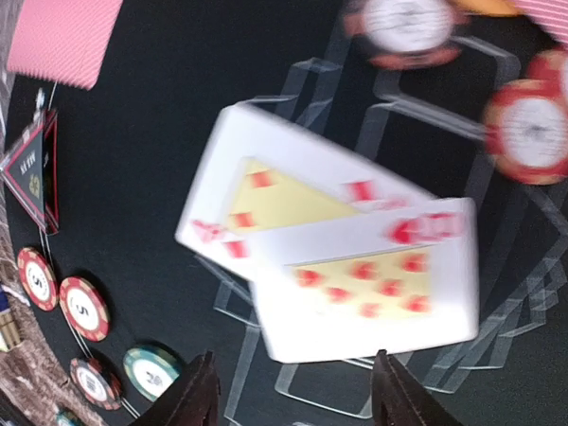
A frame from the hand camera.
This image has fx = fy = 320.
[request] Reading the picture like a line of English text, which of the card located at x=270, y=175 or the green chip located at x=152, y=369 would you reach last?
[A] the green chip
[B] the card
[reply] [B]
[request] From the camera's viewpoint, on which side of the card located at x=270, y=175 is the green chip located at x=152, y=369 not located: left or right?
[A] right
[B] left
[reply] [A]
